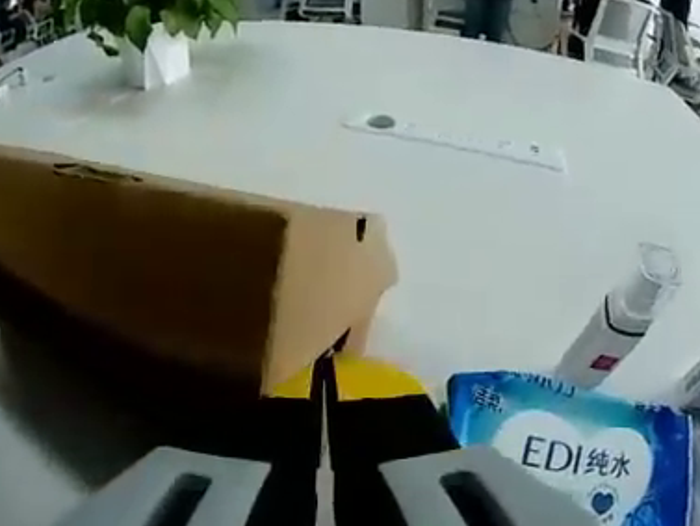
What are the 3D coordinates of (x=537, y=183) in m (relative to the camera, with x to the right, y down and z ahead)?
(0.216, -0.082, 0.405)

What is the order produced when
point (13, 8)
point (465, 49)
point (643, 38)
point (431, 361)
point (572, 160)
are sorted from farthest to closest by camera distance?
point (13, 8) > point (643, 38) > point (465, 49) > point (572, 160) > point (431, 361)

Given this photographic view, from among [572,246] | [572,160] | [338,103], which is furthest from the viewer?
[338,103]

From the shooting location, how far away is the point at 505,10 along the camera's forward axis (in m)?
2.14

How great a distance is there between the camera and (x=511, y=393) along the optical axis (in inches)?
7.79

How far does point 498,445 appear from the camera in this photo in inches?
6.98

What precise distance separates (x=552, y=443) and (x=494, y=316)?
0.401ft

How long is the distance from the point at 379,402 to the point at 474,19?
2.85m

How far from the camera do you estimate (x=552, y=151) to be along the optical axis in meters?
0.46

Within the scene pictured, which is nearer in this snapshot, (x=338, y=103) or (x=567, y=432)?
(x=567, y=432)

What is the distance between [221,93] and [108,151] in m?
0.22

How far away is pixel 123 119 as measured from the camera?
527 millimetres

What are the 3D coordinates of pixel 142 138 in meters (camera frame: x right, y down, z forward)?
(-0.295, -0.166, 0.476)

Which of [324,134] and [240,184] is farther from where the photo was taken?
[324,134]

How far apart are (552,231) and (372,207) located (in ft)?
0.60

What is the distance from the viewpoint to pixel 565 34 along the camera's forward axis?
6.520 ft

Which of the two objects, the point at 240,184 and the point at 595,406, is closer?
the point at 595,406

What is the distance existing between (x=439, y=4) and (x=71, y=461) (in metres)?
3.33

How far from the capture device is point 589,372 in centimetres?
20.0

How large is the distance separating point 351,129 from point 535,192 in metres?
0.25

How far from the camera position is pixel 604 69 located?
76.8cm

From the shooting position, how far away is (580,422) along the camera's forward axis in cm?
18.1

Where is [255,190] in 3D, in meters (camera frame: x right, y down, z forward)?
(-0.099, -0.074, 0.393)
